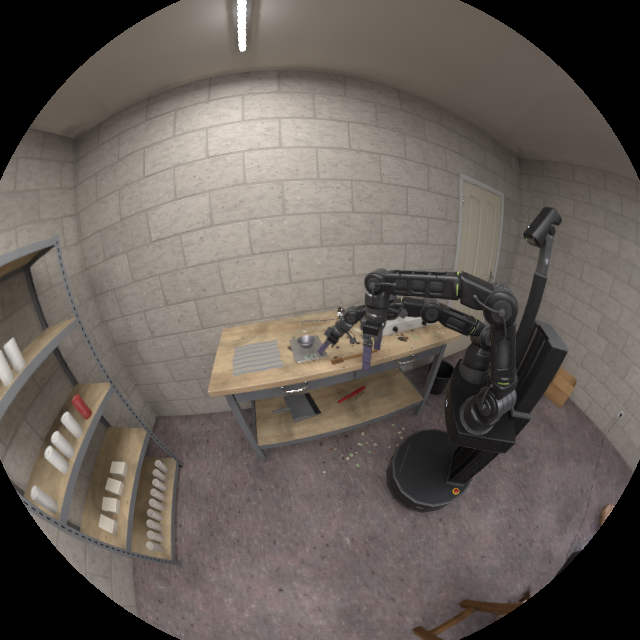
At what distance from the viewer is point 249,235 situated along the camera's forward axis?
45.85 inches

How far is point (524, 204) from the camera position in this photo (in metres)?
1.49

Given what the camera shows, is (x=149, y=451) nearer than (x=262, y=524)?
No

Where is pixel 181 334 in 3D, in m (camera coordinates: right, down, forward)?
(-1.015, 0.106, 1.310)

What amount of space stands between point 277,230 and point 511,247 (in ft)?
9.38

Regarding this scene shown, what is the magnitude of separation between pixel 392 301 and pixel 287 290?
0.77m

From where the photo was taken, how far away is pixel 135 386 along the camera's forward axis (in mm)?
1372

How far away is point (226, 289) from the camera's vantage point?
127.2 centimetres

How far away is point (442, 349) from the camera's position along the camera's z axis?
1.25m

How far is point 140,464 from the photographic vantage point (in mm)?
716

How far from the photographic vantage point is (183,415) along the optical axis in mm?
1645

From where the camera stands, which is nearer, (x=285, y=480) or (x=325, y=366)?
(x=325, y=366)

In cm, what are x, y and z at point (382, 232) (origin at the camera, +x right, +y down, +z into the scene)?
(44.7, -62.6, 137.1)

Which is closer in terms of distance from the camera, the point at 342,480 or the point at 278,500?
the point at 278,500

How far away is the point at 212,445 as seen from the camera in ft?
4.59

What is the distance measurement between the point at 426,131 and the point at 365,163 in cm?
71.2

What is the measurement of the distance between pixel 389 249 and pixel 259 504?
205.1 cm

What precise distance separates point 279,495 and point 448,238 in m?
2.43

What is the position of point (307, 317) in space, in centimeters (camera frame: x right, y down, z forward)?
(-8.7, -1.7, 146.7)

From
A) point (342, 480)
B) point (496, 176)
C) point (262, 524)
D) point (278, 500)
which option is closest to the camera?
point (262, 524)

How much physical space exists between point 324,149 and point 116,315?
1894mm

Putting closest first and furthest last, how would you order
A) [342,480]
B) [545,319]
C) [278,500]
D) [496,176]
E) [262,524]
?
[262,524], [278,500], [342,480], [496,176], [545,319]

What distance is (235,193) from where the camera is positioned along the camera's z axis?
1.02 meters
